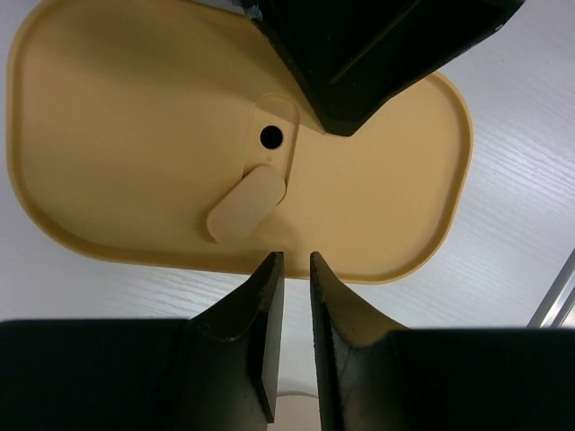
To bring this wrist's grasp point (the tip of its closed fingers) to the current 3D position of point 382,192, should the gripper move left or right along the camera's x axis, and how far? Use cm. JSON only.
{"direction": "right", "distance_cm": 4.1}

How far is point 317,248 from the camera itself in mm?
162

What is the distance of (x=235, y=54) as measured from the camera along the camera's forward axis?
133mm

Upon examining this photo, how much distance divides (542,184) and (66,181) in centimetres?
28.0

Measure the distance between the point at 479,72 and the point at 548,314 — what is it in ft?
0.643

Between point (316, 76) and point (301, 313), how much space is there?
153 millimetres

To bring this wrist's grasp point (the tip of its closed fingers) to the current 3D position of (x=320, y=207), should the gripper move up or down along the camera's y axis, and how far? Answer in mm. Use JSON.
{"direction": "up", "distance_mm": 23}

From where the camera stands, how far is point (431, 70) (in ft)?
0.353

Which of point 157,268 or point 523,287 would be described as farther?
point 523,287

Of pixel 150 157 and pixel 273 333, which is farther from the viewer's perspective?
pixel 150 157

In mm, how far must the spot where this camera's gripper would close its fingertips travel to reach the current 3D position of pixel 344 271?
32

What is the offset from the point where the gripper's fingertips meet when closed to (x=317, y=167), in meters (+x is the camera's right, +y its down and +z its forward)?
(0.010, -0.040, 0.003)

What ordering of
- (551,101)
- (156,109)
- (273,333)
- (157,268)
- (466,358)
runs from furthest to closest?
(551,101) > (157,268) > (156,109) > (273,333) > (466,358)

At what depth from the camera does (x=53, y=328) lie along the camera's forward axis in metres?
0.035

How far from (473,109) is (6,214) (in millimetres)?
265

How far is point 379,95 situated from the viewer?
0.412ft

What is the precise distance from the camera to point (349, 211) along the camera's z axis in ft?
0.528

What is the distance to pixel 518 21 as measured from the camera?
20.6 centimetres

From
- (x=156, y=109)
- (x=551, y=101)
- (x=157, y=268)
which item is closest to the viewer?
(x=156, y=109)

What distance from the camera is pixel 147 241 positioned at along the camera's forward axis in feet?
0.471

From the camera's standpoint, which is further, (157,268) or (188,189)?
(157,268)

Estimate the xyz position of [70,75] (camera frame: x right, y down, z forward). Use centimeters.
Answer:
(-7.8, -4.9, 12.2)

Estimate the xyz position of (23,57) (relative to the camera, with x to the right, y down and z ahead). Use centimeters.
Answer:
(-9.0, -5.3, 11.7)

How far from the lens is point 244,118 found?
140 mm

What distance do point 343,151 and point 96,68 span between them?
0.327 feet

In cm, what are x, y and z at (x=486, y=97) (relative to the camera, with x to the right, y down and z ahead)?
(12.0, -7.3, 21.4)

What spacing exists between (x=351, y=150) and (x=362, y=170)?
0.010 metres
